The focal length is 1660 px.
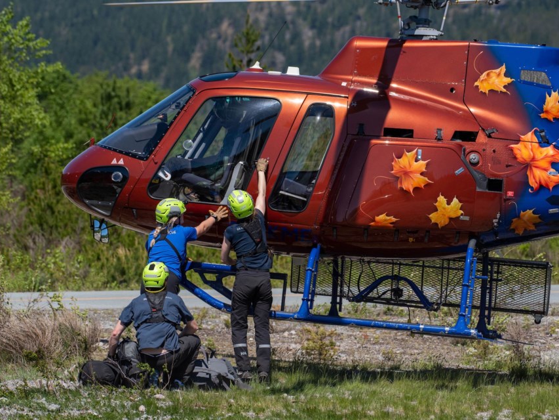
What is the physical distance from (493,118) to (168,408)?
5.32 meters

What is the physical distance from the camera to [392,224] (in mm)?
17141

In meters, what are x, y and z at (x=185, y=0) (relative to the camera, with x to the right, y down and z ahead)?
(-0.90, -1.98, 15.77)

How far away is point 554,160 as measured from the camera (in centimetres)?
1713

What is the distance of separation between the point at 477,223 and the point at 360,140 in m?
1.48

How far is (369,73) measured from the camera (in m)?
17.8

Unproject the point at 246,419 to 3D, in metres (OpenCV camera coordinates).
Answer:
(-0.28, 1.72, 13.67)

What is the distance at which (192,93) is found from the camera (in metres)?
18.0

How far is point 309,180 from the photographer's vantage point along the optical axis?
1733 centimetres

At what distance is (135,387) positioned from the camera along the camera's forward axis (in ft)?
49.1

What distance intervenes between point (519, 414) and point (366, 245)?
11.0 ft

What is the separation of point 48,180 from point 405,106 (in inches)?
1182

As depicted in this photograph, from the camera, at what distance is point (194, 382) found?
16.0 m

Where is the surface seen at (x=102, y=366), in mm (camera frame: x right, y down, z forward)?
(-1624, 1435, 15249)

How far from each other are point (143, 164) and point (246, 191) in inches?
48.9

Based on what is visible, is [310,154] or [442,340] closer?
[310,154]

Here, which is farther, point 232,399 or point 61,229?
point 61,229

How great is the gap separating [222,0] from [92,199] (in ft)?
11.9

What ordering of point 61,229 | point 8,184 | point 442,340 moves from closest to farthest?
1. point 442,340
2. point 61,229
3. point 8,184

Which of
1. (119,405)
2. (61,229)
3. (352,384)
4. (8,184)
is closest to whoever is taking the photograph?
(119,405)

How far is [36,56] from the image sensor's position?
63.6 m

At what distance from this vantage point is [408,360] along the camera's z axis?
69.2 feet

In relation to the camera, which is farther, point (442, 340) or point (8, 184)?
point (8, 184)
